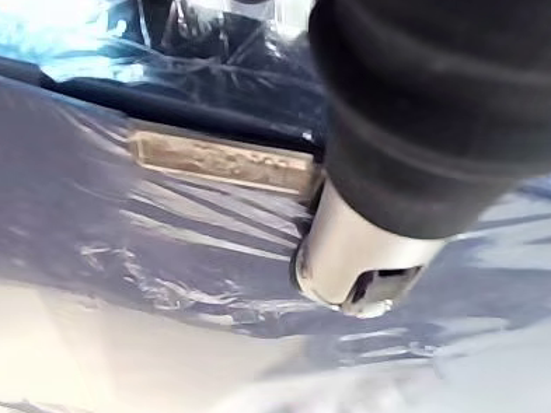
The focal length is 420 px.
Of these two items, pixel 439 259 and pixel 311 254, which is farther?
pixel 439 259

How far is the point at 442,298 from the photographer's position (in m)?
0.116

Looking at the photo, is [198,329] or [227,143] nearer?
[227,143]

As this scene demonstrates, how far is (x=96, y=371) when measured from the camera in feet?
0.519

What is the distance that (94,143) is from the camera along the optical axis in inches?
3.41

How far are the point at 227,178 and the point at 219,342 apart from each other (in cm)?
6.8

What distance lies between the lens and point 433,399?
0.498 ft

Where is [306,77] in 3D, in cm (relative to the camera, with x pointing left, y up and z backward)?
(-0.6, 2.5, -8.1)

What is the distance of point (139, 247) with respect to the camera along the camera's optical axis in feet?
0.349

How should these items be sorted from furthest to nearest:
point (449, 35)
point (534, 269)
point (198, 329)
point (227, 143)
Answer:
point (198, 329) → point (534, 269) → point (227, 143) → point (449, 35)

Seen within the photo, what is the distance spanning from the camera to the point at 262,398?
159 millimetres

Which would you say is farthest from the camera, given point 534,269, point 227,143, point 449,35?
point 534,269

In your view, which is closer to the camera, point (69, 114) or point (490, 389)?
point (69, 114)

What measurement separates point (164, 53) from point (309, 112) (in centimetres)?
3.1

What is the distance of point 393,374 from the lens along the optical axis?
144 millimetres

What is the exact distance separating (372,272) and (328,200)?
17 mm

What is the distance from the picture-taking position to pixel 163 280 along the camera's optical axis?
0.376ft

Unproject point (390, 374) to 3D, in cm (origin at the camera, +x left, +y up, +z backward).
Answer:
(-3.8, -5.5, -14.4)

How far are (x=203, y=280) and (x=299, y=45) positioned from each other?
0.208 ft

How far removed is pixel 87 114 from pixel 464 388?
0.458 feet

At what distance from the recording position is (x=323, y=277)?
0.280 feet

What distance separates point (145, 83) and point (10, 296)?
8.6 centimetres

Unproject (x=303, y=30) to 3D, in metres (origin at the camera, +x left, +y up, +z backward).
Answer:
(-0.006, 0.036, -0.084)
